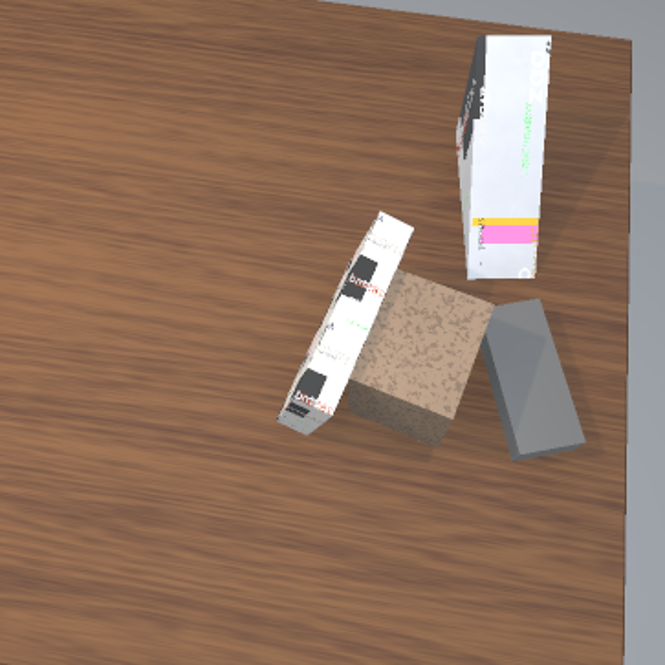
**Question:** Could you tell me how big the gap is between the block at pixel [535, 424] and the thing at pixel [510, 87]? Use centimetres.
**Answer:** 2.8 cm

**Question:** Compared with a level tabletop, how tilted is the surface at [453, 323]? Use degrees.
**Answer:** 0°

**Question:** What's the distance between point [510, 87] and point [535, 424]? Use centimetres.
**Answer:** 24.0 cm

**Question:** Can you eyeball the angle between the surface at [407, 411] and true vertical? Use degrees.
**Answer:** 1°

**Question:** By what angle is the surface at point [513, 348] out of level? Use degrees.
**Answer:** 0°

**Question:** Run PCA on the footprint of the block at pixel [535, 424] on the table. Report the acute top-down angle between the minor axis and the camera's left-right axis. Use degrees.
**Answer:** 6°

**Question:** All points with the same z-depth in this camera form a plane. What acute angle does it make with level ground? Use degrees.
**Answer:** 21°

